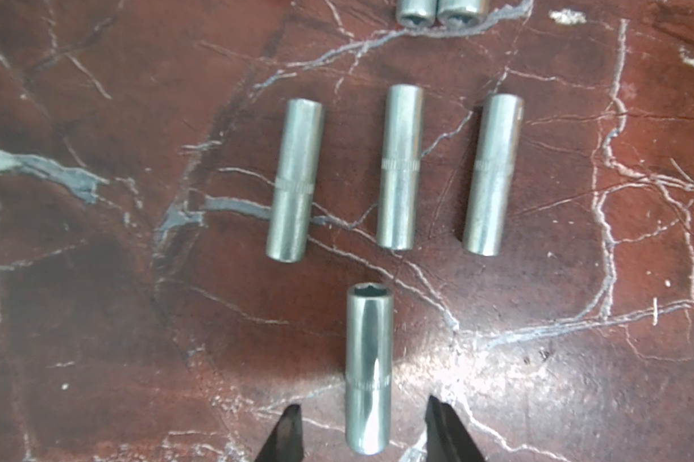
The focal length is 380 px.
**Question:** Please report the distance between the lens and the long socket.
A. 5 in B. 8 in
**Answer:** A. 5 in

